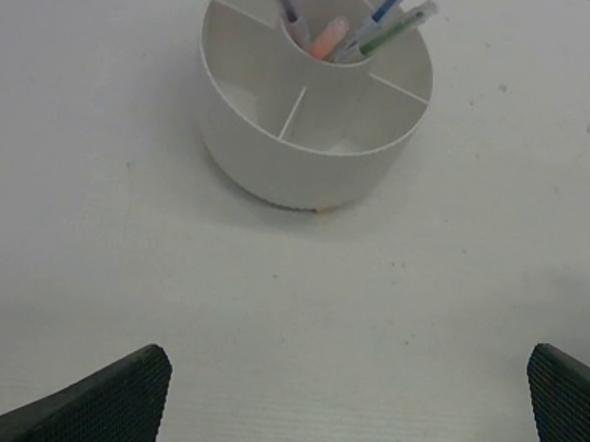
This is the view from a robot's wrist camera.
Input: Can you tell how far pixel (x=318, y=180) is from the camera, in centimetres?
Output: 38cm
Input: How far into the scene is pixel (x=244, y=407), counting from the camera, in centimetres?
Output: 37cm
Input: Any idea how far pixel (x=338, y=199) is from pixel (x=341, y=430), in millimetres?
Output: 152mm
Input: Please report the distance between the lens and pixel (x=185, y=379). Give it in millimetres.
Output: 370mm
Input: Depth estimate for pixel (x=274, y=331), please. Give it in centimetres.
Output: 39cm
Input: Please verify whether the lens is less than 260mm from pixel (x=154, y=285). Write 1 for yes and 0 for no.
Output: 0
